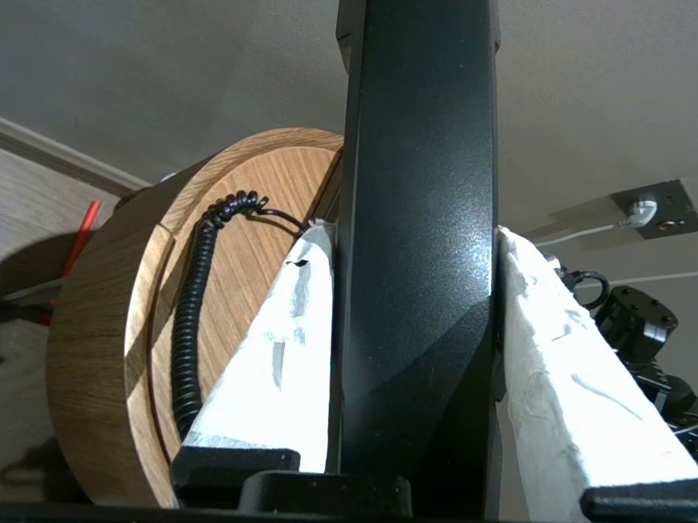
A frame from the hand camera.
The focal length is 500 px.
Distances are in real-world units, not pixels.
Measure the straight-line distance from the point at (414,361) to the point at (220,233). Roughly 316mm
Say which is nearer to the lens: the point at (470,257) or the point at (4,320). The point at (470,257)
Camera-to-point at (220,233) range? Roughly 390mm
